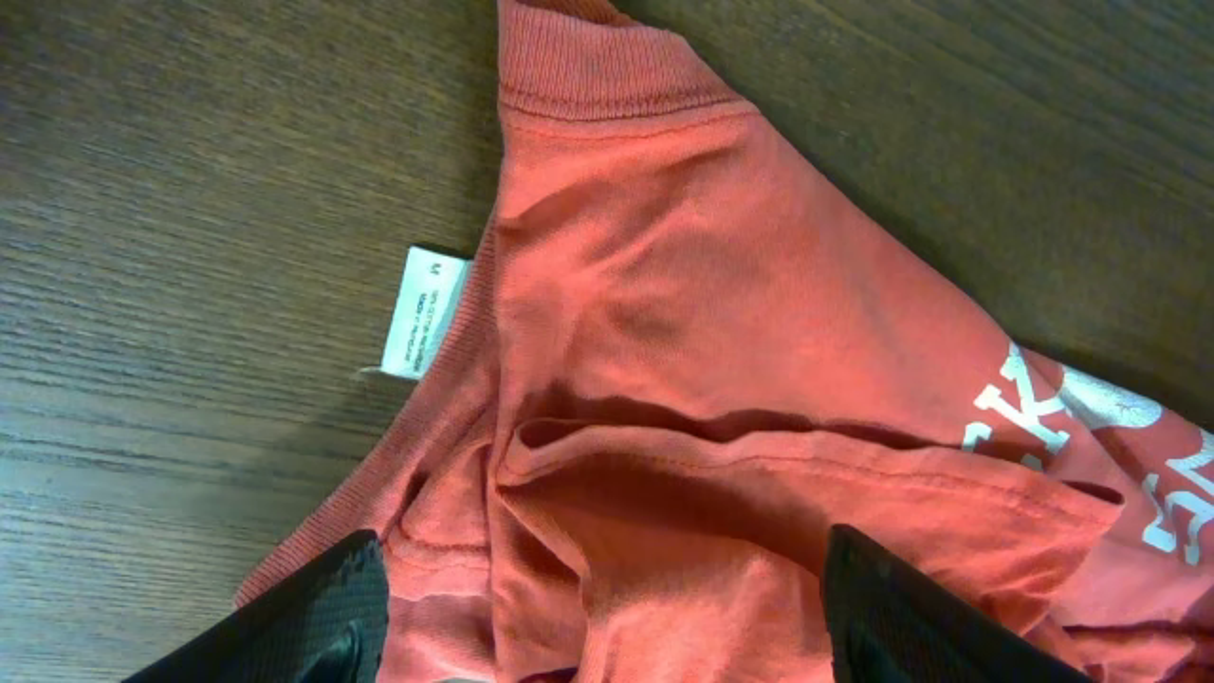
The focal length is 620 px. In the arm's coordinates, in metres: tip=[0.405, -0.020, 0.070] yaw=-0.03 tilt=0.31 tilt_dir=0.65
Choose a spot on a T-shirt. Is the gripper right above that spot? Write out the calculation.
T-shirt: at (717, 382)
Where the gripper would land: (544, 414)
Gap right in the picture ≈ 0.048 m
Gap up in the picture ≈ 0.003 m
Picture right, in the arm's axes = (cos(yaw), sin(yaw)) = (cos(-0.03), sin(-0.03)) = (1.000, -0.030)
Picture up, in the arm's axes = (-sin(yaw), cos(yaw)) = (0.030, 1.000)
Move = gap right × picture right + gap up × picture up = 0.048 × (1.000, -0.030) + 0.003 × (0.030, 1.000) = (0.048, 0.002) m
Target = tip + move = (0.405, -0.020) + (0.048, 0.002) = (0.453, -0.018) m
Distance to move = √(0.048² + 0.002²) = 0.048 m
Lined up (within 0.02 m)? 0.048 ≥ 0.02, so no
